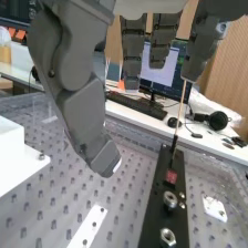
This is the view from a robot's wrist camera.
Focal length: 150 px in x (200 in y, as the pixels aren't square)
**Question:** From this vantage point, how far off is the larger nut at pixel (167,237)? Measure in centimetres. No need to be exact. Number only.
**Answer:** 20

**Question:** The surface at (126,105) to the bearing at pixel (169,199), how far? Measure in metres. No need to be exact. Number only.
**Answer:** 0.81

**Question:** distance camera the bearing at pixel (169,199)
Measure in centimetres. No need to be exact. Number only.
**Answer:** 26

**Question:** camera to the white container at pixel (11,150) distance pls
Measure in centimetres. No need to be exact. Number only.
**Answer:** 25

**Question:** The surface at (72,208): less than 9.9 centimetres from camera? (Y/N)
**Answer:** N.

